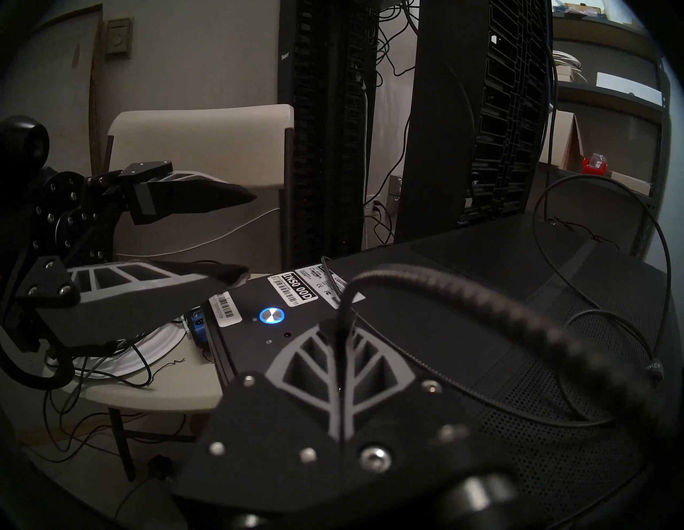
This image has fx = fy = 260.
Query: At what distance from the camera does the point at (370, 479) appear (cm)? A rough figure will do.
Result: around 5 cm
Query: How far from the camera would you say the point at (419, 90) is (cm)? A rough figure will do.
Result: around 42 cm
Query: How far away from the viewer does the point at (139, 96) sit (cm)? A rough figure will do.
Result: around 66 cm
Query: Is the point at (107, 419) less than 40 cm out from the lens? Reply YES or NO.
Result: NO
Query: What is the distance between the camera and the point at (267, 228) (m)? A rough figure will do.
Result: around 1.10 m
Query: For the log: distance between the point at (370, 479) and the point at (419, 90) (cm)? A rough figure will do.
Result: around 53 cm
